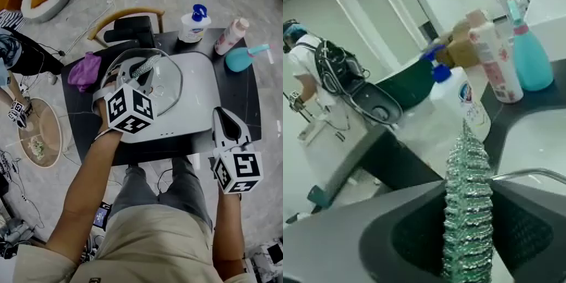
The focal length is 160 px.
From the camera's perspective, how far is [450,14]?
3432mm

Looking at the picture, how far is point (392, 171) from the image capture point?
190 millimetres

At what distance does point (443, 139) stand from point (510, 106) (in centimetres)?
141.5

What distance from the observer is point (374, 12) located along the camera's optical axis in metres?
2.449

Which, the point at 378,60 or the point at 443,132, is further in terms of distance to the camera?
the point at 378,60

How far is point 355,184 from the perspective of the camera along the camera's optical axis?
2116mm

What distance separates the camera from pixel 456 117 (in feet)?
0.911

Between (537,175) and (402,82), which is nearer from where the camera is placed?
(537,175)

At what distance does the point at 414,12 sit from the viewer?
2959 millimetres

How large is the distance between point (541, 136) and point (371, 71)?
2.975 meters

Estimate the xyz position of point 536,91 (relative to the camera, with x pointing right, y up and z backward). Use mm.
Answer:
(251, 107, -303)

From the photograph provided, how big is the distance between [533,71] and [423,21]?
3902mm

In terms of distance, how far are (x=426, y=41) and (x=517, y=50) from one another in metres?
3.549

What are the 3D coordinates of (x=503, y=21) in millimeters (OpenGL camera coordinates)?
(2016, 3200, -3270)

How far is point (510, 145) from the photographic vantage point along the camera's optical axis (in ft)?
0.955

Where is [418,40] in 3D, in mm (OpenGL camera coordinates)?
(-213, 2098, -3099)

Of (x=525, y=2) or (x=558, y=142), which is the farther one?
(x=525, y=2)

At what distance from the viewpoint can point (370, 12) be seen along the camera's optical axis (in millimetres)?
2410

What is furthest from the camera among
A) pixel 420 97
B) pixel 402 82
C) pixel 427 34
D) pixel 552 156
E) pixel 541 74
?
pixel 427 34

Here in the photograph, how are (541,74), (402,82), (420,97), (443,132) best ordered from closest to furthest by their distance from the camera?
(541,74), (443,132), (402,82), (420,97)

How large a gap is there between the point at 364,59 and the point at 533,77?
2.948 metres

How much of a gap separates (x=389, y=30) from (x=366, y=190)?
2689 mm

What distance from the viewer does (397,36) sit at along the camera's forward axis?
9.310ft
